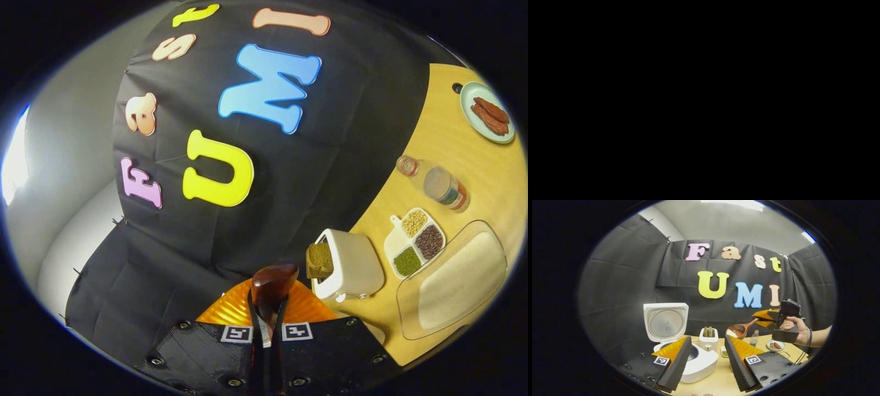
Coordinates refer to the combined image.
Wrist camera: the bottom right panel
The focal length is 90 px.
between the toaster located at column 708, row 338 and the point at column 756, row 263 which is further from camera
The point at column 756, row 263 is the farther one.
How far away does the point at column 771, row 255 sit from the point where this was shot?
It's 87.8 centimetres away.
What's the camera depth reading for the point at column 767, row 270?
The camera is 89.0 centimetres from the point at column 767, row 270.
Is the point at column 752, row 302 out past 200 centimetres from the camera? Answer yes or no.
No.
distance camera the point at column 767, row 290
89.4 centimetres from the camera.
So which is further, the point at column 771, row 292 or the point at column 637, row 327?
The more distant is the point at column 771, row 292.
